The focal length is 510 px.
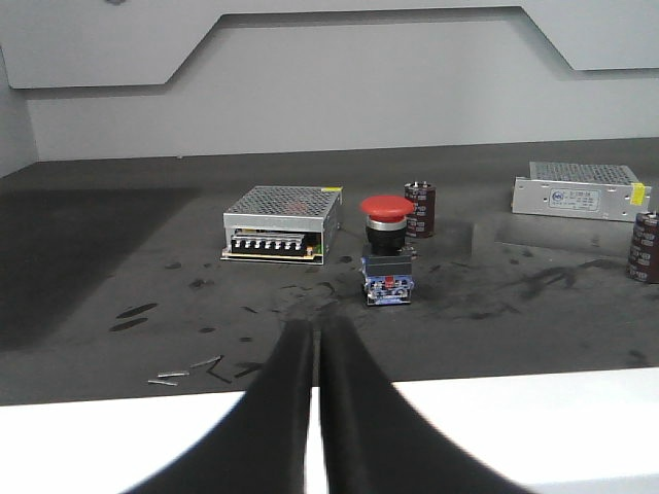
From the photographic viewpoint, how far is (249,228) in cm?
46.9

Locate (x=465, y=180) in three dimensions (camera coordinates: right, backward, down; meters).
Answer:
(0.209, -0.722, -0.063)

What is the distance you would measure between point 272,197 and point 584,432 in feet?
1.19

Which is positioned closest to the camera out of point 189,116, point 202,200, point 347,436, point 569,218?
point 347,436

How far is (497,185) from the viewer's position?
0.69 metres

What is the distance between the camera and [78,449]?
227 millimetres

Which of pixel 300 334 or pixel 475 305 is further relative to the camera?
pixel 475 305

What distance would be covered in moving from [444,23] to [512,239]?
54.6 centimetres

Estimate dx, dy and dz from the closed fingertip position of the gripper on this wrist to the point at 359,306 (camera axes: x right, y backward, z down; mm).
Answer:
(31, -260, 31)

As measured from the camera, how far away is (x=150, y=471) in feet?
0.70

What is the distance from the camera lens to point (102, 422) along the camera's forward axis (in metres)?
0.24

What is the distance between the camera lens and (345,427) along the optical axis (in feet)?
0.24

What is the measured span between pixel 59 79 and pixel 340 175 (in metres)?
0.52

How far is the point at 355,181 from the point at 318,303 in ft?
1.23

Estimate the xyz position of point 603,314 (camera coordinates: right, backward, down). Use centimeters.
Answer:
(20.0, -35.9, 6.3)

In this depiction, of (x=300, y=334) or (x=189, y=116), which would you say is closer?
(x=300, y=334)

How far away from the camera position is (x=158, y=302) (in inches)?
15.52

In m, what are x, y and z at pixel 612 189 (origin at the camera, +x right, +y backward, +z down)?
(0.304, -0.530, -0.036)

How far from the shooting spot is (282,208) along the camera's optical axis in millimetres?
489

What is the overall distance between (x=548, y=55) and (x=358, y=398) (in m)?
1.00

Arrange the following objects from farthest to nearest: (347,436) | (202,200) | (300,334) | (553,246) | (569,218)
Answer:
1. (202,200)
2. (569,218)
3. (553,246)
4. (300,334)
5. (347,436)

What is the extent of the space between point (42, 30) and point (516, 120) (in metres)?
0.86

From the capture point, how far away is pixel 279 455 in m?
0.07

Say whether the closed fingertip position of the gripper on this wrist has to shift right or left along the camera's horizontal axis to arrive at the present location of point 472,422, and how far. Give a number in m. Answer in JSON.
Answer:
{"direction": "right", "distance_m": 0.069}

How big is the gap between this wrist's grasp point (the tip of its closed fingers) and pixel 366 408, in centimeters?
4.2

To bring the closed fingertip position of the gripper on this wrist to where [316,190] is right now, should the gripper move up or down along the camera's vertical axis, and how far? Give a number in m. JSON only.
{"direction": "up", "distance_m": 0.067}

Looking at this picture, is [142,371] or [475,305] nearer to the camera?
[142,371]
